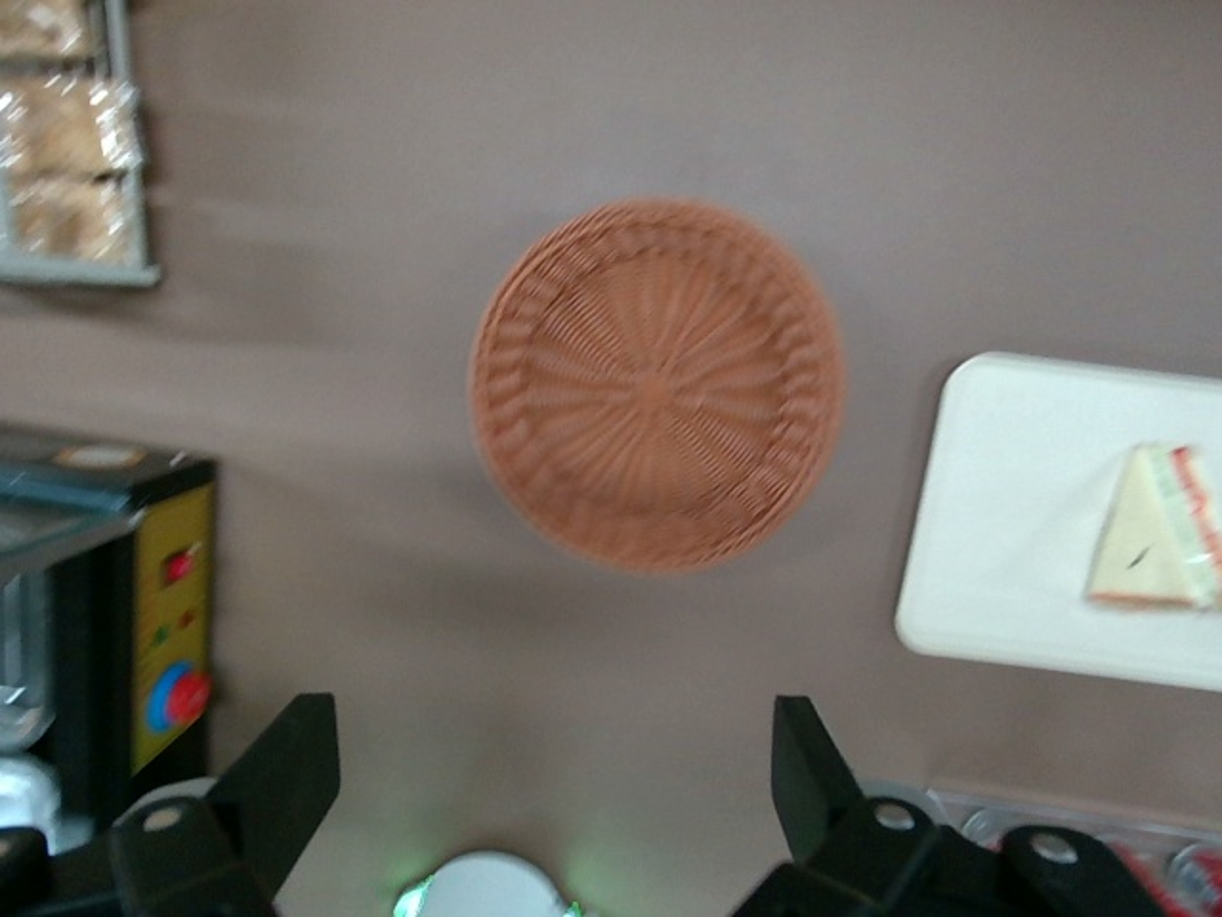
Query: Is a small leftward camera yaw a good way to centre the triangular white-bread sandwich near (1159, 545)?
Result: No
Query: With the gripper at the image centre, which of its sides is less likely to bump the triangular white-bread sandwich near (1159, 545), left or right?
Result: Left
